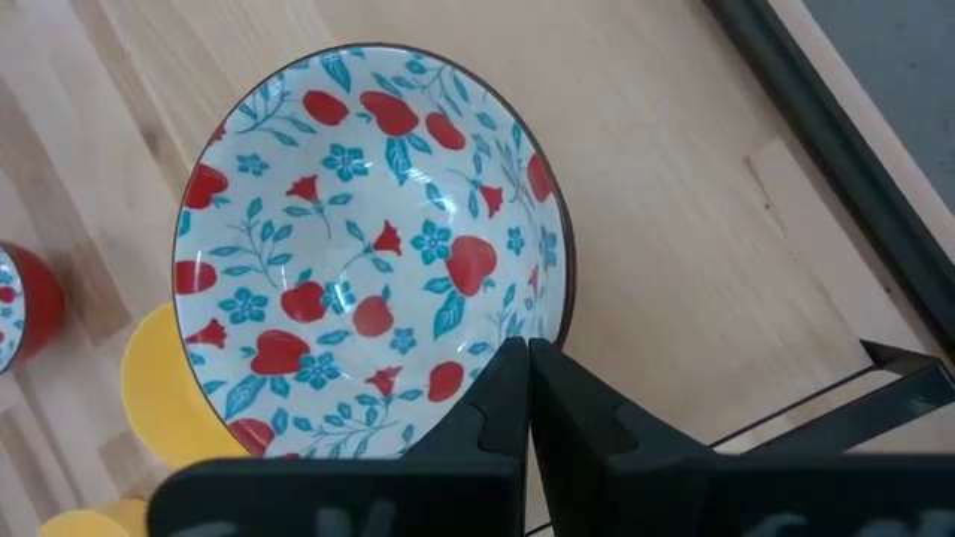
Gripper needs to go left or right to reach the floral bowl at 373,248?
left
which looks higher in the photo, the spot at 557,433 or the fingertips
the fingertips
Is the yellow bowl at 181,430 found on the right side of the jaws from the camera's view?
no
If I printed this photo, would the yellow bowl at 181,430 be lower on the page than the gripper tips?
yes
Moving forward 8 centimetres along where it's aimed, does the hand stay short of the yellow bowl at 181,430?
yes
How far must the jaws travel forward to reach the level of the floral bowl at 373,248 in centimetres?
6
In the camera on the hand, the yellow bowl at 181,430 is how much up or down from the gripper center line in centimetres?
18 down
